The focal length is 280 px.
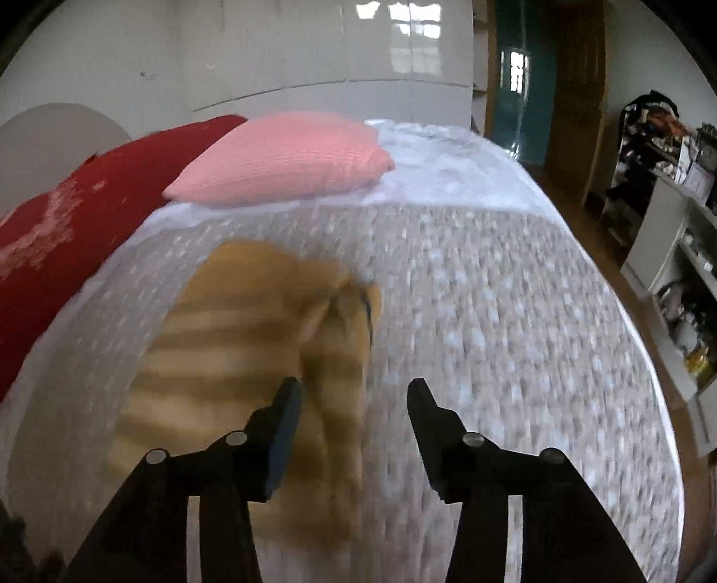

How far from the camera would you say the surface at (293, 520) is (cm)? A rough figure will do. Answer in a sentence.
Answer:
The surface at (293, 520) sits 10 cm from the camera.
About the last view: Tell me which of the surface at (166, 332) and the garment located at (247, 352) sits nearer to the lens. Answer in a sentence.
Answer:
In the depth comparison of the surface at (166, 332) and the garment located at (247, 352), the closer one is the garment located at (247, 352).
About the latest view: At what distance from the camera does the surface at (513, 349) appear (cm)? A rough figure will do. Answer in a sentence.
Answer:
The distance from the camera to the surface at (513, 349) is 24 cm.
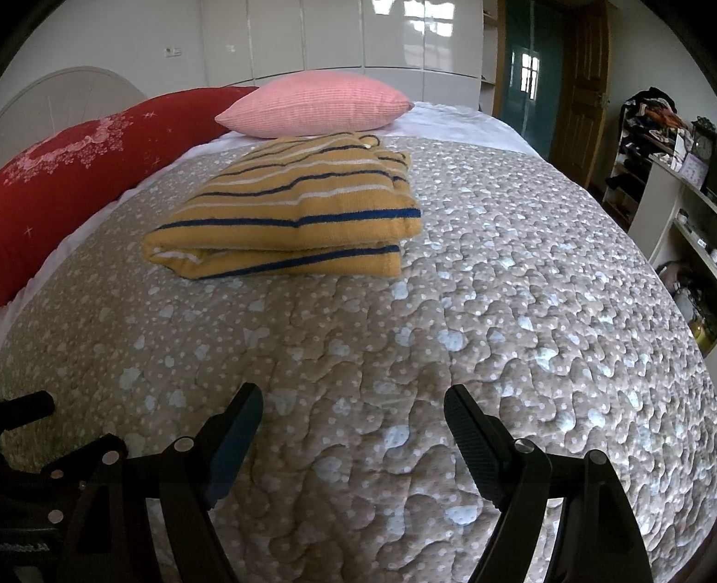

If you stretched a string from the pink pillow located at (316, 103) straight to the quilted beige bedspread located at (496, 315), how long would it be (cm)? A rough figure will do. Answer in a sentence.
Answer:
The Euclidean distance from the pink pillow located at (316, 103) to the quilted beige bedspread located at (496, 315) measures 54 cm.
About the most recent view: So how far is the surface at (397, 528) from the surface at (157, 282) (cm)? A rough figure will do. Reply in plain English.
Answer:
Straight-line distance, the surface at (397, 528) to the surface at (157, 282): 25 cm.
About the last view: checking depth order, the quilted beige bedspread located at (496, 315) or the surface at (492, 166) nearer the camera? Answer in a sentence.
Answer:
Between the quilted beige bedspread located at (496, 315) and the surface at (492, 166), the one more in the foreground is the quilted beige bedspread located at (496, 315).
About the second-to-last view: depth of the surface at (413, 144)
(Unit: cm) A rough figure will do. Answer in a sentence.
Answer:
The range from the camera to the surface at (413, 144) is 80 cm.
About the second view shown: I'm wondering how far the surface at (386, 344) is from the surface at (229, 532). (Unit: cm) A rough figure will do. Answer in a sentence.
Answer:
The surface at (386, 344) lies at a distance from the surface at (229, 532) of about 13 cm.
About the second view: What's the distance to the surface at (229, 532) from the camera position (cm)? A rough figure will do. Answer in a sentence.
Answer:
The z-distance from the camera to the surface at (229, 532) is 8 cm.
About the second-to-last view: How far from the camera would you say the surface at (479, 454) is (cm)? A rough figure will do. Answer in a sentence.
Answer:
Looking through the camera, the surface at (479, 454) is about 6 cm away.
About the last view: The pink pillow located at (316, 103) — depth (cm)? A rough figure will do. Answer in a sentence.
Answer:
The depth of the pink pillow located at (316, 103) is 48 cm.
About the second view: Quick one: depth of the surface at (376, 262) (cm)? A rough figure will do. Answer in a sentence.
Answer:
The distance between the camera and the surface at (376, 262) comes out to 18 cm.
